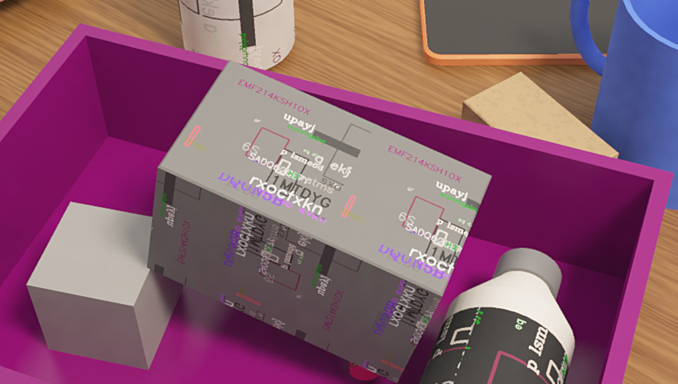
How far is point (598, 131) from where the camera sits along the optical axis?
60.3 cm

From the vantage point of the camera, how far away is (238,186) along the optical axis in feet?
1.456

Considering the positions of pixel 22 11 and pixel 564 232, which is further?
pixel 22 11

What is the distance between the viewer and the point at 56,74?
55.6cm

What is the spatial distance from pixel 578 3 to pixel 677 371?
0.206 m

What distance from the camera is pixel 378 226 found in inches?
17.54

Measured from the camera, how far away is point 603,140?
0.579 meters

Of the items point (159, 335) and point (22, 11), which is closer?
point (159, 335)

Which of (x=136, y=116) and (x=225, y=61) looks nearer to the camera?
(x=225, y=61)

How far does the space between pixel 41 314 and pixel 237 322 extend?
9.1 cm

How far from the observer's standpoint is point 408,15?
0.700 metres

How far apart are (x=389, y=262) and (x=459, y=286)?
0.420 ft

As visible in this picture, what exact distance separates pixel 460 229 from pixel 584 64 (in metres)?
0.250

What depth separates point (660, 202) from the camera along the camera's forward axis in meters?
0.497

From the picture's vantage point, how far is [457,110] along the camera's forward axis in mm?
644

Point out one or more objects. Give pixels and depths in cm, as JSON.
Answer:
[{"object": "bottle", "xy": [505, 328], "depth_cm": 46.6}, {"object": "box", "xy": [312, 218], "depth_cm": 44.2}]

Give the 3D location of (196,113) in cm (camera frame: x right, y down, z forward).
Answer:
(-5.8, -3.2, 46.1)

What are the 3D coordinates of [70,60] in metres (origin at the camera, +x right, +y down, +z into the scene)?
(-0.133, -0.065, 0.566)
